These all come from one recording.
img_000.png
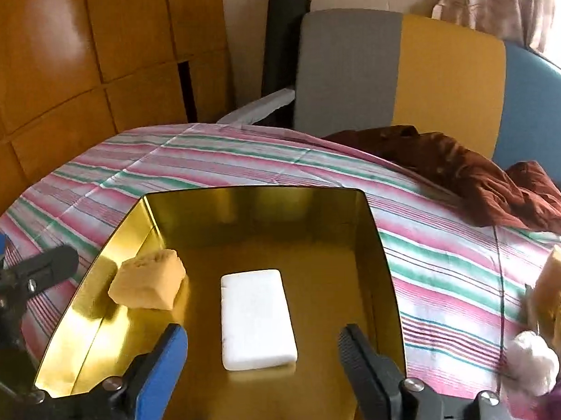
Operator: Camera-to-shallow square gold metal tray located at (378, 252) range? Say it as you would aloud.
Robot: twenty-three centimetres
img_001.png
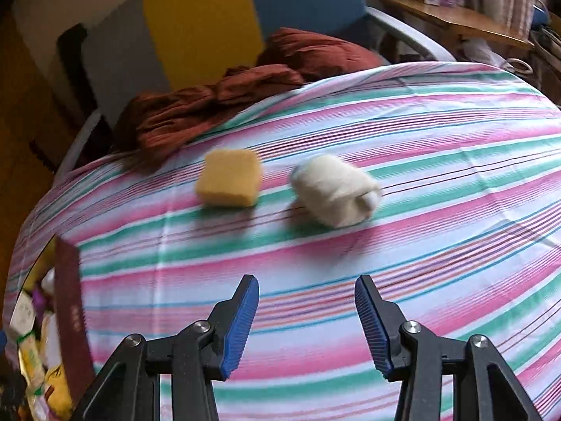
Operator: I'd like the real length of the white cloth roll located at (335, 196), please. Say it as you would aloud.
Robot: eight centimetres
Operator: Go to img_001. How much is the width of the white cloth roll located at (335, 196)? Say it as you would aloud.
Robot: six centimetres
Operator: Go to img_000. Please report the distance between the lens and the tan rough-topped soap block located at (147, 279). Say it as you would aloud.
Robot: twenty-five centimetres
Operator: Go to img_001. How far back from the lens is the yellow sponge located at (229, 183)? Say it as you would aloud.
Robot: twenty-two centimetres
